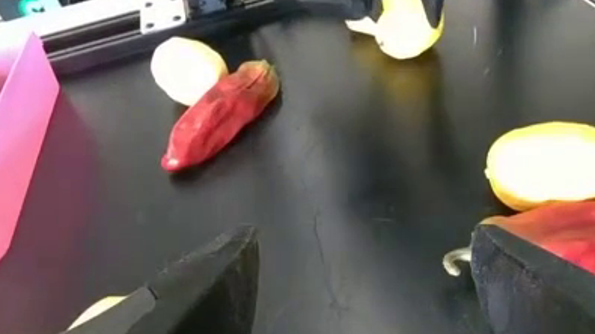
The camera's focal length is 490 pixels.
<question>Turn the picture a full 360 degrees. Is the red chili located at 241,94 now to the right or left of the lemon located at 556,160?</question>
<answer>left</answer>
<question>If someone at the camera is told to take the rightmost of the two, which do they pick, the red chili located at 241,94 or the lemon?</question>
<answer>the lemon</answer>
